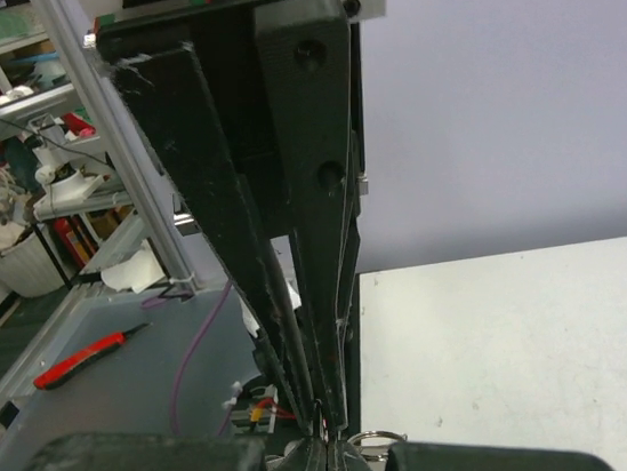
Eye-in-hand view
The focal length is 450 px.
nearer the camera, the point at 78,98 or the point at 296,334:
the point at 296,334
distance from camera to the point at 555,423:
46.9 centimetres
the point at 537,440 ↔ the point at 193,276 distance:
57.8 centimetres
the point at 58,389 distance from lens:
68.1 centimetres
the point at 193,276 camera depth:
79.7 centimetres
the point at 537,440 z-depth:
46.0 centimetres
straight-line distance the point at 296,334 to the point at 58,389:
69.8 centimetres
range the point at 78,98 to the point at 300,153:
78.0 centimetres
